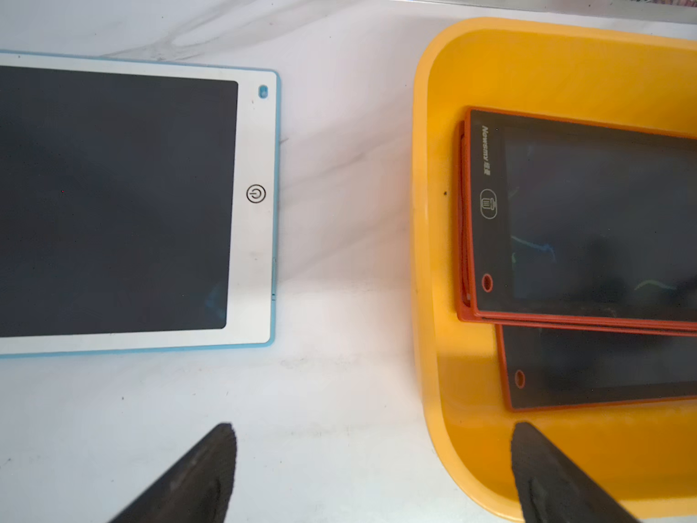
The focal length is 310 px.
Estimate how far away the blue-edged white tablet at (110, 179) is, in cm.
20.1
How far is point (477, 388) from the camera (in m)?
0.204
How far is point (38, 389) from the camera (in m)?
0.178
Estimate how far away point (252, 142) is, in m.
0.218
